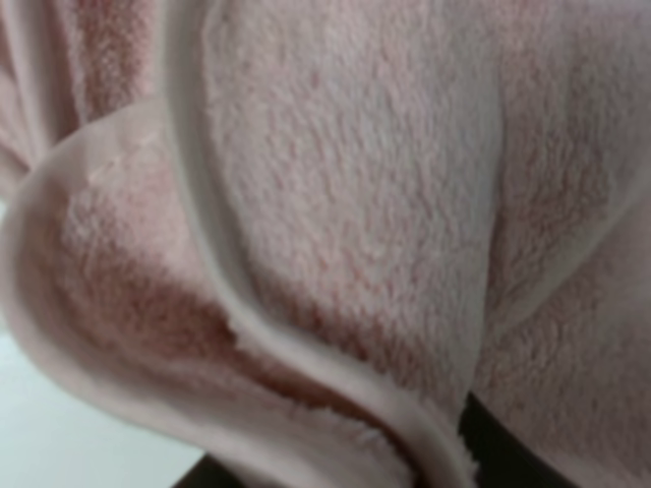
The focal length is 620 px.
the spot at pixel [78, 439] distance from viewpoint:
16 centimeters.
measured depth of the spot at pixel [161, 460]:
16 centimeters.
range to the spot at pixel [58, 409]:
16 centimeters.
